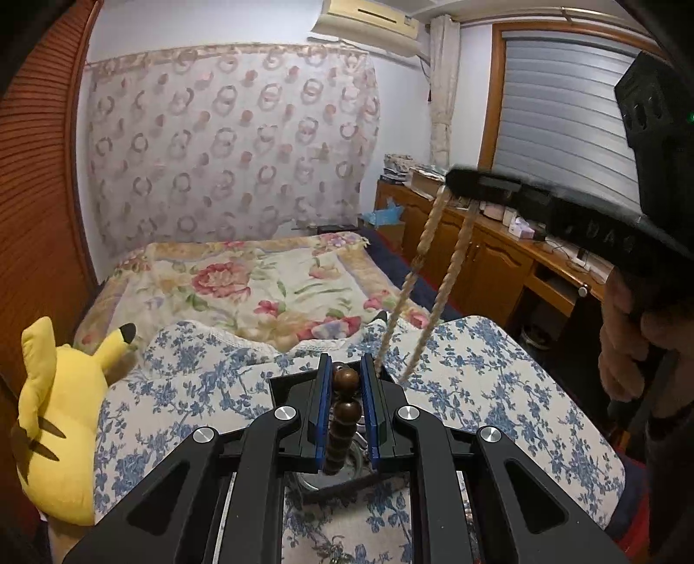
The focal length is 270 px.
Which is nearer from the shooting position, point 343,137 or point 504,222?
point 504,222

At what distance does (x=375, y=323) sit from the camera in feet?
2.490

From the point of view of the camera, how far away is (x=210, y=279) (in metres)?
1.012

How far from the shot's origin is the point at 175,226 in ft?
5.435

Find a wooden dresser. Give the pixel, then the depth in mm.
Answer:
(499,260), 1293 mm

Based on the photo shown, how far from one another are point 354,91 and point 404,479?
228.7 cm

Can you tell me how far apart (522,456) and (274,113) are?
2100mm

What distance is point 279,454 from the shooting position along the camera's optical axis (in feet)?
0.216

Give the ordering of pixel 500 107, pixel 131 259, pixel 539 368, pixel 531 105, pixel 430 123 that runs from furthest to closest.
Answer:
pixel 430 123, pixel 500 107, pixel 531 105, pixel 131 259, pixel 539 368

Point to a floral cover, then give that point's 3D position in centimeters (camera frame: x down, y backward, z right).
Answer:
[260, 282], at (-5.3, -103.7, -34.6)

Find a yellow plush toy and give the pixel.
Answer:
(57,417)

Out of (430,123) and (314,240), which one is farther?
(430,123)

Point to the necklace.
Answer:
[421, 286]

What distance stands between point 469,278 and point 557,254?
1.898 feet

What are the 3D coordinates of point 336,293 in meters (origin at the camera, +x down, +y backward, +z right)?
(-0.009, -1.027, -0.039)

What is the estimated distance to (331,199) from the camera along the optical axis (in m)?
2.093

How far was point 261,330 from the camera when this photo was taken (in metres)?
0.784

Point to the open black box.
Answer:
(286, 391)

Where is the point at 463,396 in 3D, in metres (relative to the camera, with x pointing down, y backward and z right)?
(0.141, -0.330, 0.163)

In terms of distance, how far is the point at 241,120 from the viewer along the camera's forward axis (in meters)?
1.483

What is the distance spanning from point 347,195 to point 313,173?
0.348 meters

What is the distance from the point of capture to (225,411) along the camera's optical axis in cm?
27.2

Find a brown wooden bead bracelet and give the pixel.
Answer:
(343, 417)
